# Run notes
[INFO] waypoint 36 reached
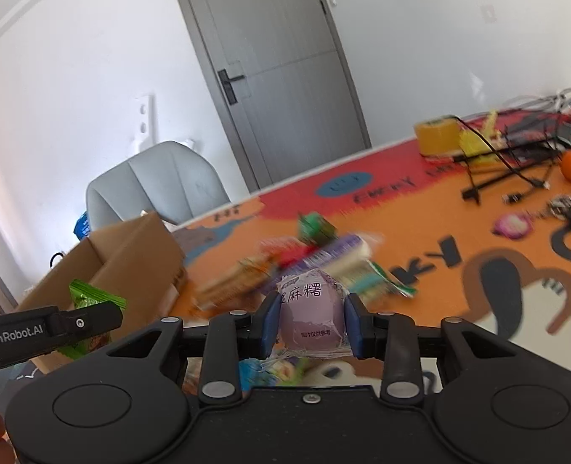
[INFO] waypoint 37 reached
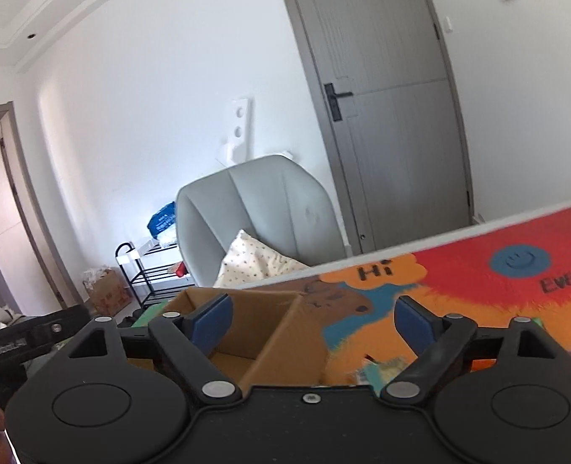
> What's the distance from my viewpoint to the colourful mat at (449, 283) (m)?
0.36 meters.
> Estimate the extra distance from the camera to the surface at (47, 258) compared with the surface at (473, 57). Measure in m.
0.98 meters.
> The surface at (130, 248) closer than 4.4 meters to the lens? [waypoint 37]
Yes.
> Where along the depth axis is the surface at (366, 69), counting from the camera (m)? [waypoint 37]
1.58 meters.
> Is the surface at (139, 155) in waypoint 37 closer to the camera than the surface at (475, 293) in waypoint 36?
No.
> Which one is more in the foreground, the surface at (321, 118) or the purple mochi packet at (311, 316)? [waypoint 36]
The purple mochi packet at (311, 316).
